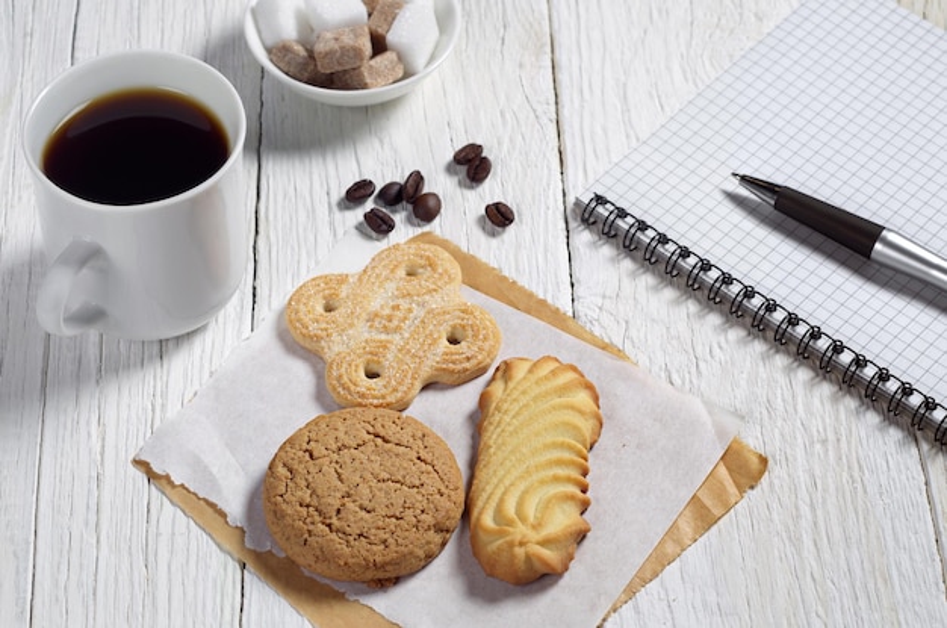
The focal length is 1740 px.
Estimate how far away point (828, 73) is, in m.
0.739
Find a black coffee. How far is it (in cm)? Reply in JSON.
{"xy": [135, 147], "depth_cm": 60.4}
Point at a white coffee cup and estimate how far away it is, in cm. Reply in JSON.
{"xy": [141, 238], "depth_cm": 58.1}
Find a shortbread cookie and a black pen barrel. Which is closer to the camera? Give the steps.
Shortbread cookie: at (531, 468), depth ≈ 59.5 cm
Black pen barrel: at (829, 221), depth ≈ 67.0 cm
Comparison: 59.5 < 67.0
Answer: shortbread cookie
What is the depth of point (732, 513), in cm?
60.8
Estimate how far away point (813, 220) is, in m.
0.673
